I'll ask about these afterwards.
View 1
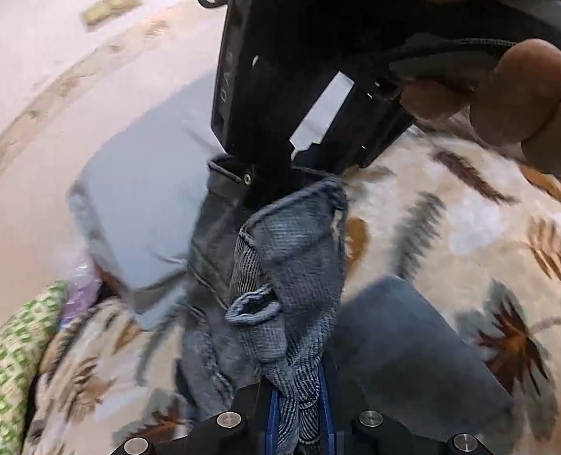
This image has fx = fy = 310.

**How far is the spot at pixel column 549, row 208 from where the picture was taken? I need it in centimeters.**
24.5 cm.

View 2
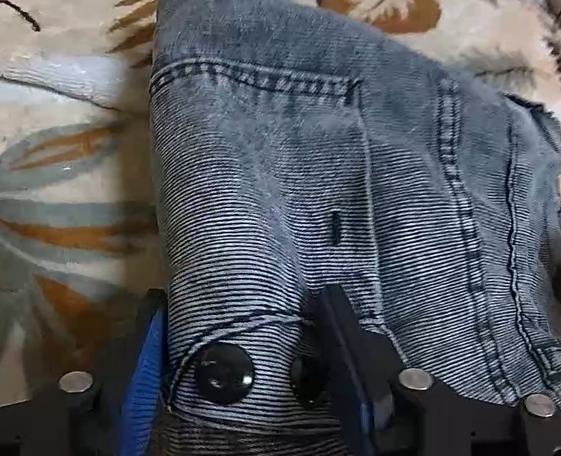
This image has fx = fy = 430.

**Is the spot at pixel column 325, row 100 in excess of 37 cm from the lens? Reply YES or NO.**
NO.

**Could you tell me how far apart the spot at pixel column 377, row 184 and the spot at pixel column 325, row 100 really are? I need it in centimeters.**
4.0 cm.

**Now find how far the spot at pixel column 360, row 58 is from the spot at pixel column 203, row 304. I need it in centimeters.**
12.5 cm.

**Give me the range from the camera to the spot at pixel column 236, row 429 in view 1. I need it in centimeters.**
6.7 cm.

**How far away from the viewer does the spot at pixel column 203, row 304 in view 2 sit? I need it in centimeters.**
11.4 cm.

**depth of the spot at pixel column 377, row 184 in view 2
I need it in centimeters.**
15.7 cm.

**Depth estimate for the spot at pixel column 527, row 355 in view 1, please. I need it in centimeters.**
16.1 cm.

